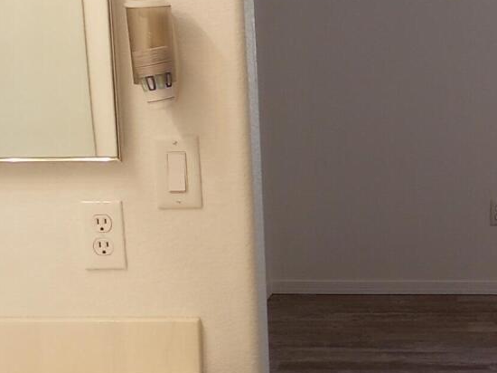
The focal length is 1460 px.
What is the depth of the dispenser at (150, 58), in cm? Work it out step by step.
Endpoints: (147, 3), (157, 102)
True size ≈ 15.3 cm
Size in the image = sqrt((157 - 147)^2 + (102 - 3)^2) = 100 px
Depth = focal length * true size / size in the image = 1460 * 15.3 / 100 = 223.4 cm
